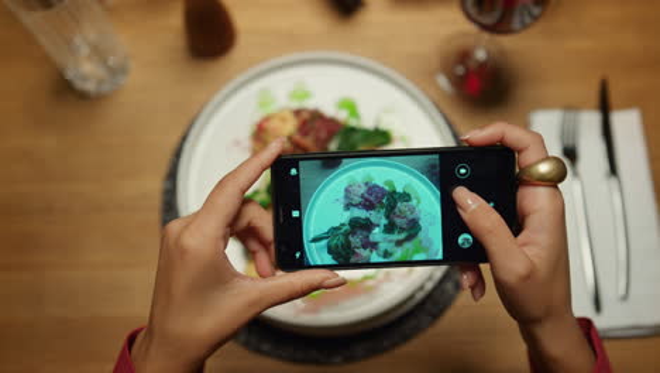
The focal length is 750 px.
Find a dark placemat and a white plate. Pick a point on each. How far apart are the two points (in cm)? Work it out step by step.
Dark placemat: at (327, 345), depth ≈ 68.0 cm
White plate: at (323, 95), depth ≈ 73.9 cm
Offset in the image plane ≈ 23.5 cm
Depth offset = 73.9 − 68.0 = 5.9 cm
Straight-line distance = √(offset in the image plane² + depth offset²) = √(23.5² + 5.9²) = 24.2 cm
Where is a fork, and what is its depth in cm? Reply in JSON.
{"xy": [580, 202], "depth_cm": 69.2}
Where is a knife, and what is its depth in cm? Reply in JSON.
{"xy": [616, 198], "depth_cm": 69.8}
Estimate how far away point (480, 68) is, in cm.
76.3
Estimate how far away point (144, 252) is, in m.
0.719
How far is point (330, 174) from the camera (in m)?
0.589
